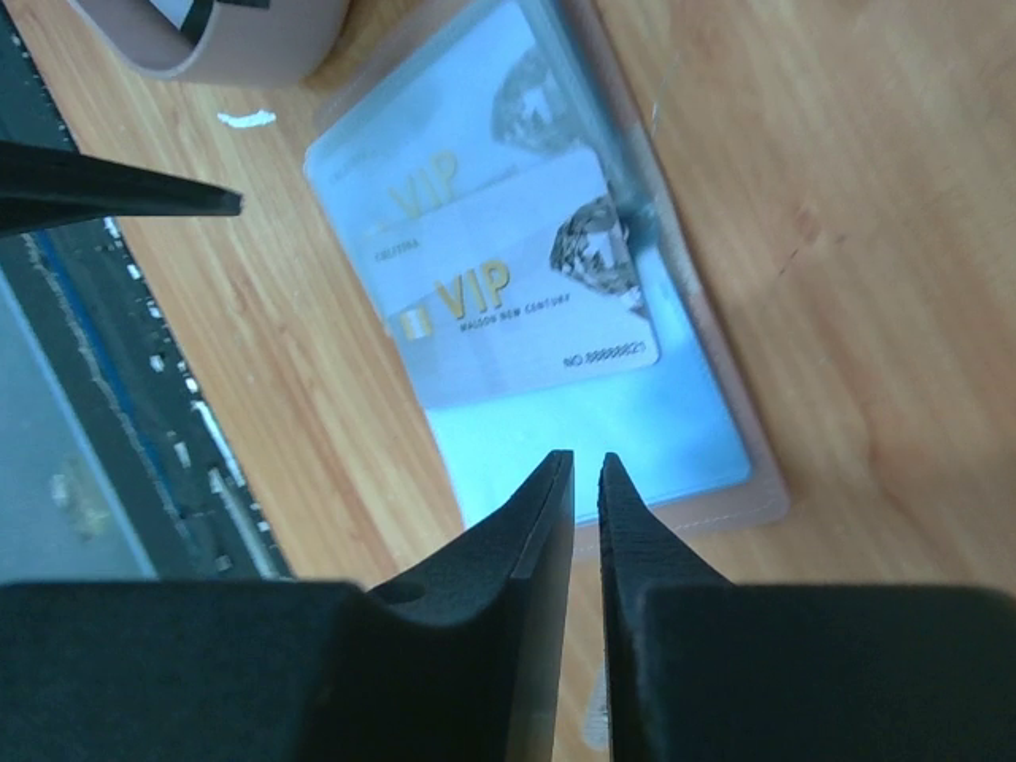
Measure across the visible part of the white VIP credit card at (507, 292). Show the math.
True size ≈ 5.4 cm
Edges: (470, 195), (544, 386)
Apparent size = √((544 - 470)² + (386 - 195)²) = 205 px
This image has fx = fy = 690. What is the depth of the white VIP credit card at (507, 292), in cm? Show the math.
Distance = focal length · true size / apparent size = 690 · 5.4 / 205 = 18.2 cm
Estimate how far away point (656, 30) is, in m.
0.157
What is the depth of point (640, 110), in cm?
16.4
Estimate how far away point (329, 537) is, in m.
0.275
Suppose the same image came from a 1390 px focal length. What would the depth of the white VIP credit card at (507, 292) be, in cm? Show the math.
Distance = focal length · true size / apparent size = 1390 · 5.4 / 205 = 36.6 cm
